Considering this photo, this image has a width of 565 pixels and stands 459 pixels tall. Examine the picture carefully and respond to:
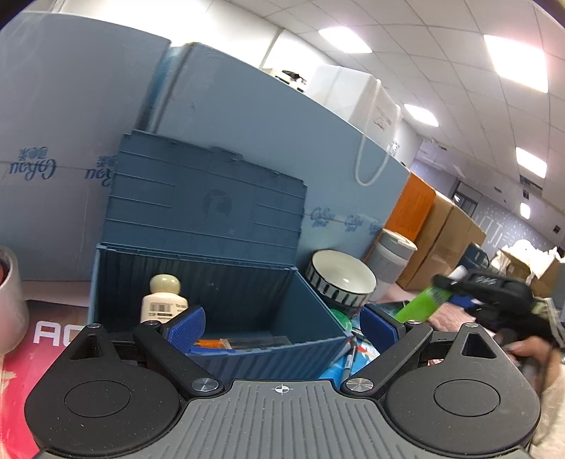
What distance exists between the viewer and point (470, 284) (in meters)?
0.229

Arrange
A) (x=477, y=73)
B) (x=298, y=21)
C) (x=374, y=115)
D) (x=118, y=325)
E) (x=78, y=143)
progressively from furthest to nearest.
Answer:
(x=298, y=21) > (x=477, y=73) > (x=374, y=115) > (x=118, y=325) > (x=78, y=143)

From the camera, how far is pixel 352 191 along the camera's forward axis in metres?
0.401

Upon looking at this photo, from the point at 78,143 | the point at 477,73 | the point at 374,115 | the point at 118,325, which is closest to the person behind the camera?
the point at 78,143

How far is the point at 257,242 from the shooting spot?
275mm

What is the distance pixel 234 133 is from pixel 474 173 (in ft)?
20.654

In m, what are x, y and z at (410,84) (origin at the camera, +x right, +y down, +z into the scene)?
(1.908, -2.406, 3.116)

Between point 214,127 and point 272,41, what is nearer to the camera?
point 214,127

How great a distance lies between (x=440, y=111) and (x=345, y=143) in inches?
172.11

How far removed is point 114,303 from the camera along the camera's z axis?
211mm

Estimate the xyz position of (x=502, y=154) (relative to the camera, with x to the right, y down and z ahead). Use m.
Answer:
(3.672, -1.507, 3.090)

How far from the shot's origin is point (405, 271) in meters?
0.701

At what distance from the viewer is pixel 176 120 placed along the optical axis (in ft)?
0.663

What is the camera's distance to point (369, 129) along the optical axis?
0.377 meters

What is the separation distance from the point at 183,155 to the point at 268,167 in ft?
0.335

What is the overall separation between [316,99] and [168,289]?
1.146 feet

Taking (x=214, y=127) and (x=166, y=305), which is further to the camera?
(x=214, y=127)

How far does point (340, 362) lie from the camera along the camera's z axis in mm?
325

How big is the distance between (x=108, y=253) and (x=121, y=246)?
0.53 inches

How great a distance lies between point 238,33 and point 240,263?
4.003 m

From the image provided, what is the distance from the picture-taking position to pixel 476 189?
16.203 ft

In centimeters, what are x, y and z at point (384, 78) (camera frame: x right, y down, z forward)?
(162.4, -267.4, 342.1)

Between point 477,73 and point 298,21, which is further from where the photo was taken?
point 298,21
